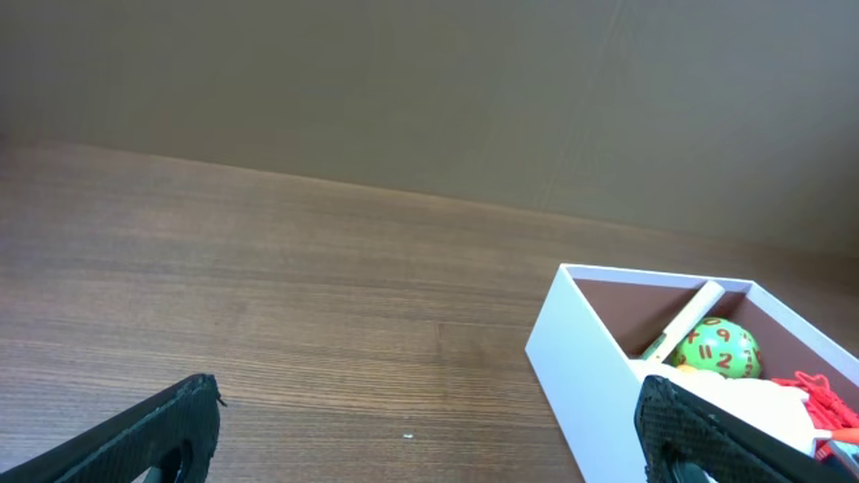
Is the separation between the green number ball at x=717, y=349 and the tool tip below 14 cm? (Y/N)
N.
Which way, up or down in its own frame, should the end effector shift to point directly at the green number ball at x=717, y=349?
Down.
